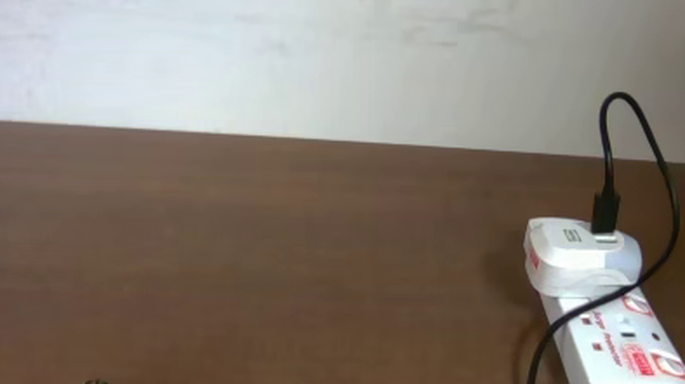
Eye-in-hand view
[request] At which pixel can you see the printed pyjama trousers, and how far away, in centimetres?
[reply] I can't find the printed pyjama trousers in this picture.
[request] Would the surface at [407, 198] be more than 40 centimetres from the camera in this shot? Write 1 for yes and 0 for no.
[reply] 1
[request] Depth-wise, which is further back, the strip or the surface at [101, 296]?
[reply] The surface at [101, 296]
